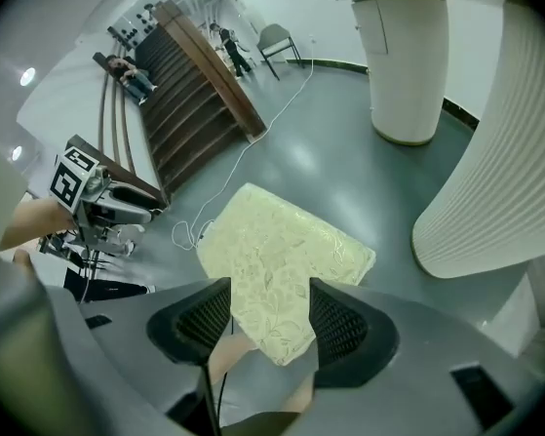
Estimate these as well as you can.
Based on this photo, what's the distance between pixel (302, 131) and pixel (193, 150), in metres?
Approximately 1.226 metres

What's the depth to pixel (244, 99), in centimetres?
Approximately 94.9 centimetres

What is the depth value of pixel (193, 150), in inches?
Approximately 57.1 inches

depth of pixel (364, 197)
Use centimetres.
Approximately 62.1 centimetres

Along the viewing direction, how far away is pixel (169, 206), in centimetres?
Approximately 152.4 centimetres

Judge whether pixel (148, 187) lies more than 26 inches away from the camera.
Yes

